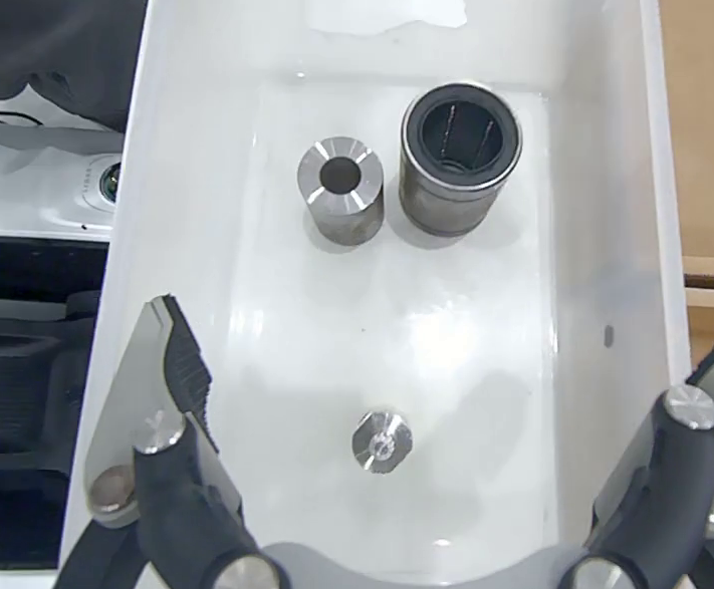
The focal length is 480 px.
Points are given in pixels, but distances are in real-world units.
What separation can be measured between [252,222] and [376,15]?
12.5 cm

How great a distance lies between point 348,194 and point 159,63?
3.36 inches

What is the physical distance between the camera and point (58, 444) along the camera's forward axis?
58.5 cm

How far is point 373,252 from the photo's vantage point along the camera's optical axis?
0.265 meters

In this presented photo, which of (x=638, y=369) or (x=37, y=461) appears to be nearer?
(x=638, y=369)

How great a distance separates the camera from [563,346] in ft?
0.794

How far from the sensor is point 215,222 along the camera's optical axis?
26.9 centimetres

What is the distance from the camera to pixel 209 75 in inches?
9.69

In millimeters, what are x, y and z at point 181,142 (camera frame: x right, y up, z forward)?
(-74, 64, 214)

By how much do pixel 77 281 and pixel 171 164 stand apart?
49.4cm

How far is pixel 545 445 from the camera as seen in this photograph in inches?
9.46

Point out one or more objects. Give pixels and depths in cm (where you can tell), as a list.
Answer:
- small metal stud (383, 444): 20.1 cm
- dark ringed sleeve (458, 155)
- shorter metal cylinder (341, 193): 22.9 cm

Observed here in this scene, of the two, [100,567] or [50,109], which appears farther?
[50,109]

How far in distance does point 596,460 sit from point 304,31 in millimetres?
256

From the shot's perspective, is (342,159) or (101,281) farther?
(101,281)

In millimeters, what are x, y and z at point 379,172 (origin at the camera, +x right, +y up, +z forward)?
(9, 55, 218)

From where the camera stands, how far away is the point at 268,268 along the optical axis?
0.268 meters

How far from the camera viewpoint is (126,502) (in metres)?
0.092
